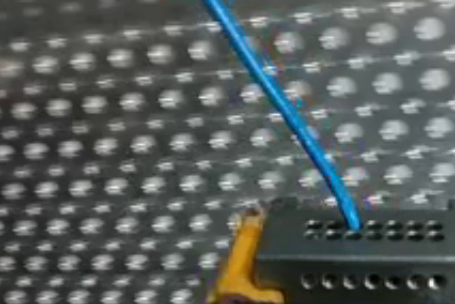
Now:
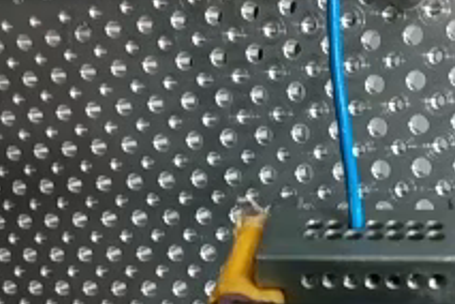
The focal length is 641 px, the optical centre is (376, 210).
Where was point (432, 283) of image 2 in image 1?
moved
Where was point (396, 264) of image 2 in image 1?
moved
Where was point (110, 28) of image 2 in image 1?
out of view
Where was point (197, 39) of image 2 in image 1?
out of view
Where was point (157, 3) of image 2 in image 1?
out of view
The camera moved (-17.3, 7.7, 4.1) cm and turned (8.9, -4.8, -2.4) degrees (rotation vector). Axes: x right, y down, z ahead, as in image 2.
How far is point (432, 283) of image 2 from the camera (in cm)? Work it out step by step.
In image 1: it moved, so can't triangulate
Depth ≈ 11.2 cm
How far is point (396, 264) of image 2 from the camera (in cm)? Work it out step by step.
In image 1: it moved, so can't triangulate
Depth ≈ 11.1 cm
